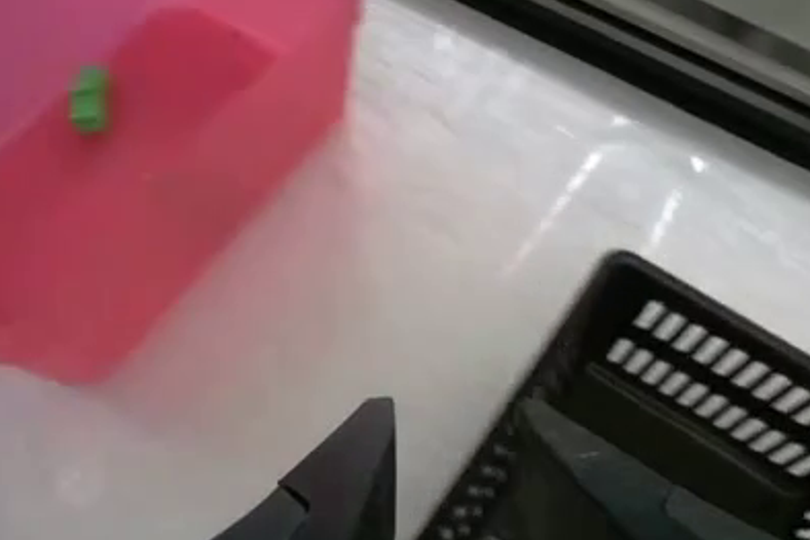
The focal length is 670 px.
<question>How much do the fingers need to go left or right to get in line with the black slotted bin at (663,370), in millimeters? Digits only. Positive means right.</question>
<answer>+76</answer>
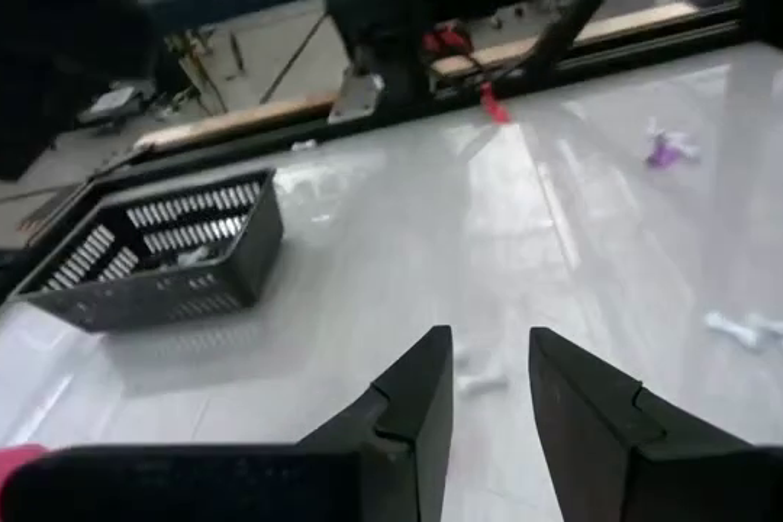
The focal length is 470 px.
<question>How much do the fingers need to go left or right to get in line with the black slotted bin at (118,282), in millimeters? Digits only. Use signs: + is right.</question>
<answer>-216</answer>
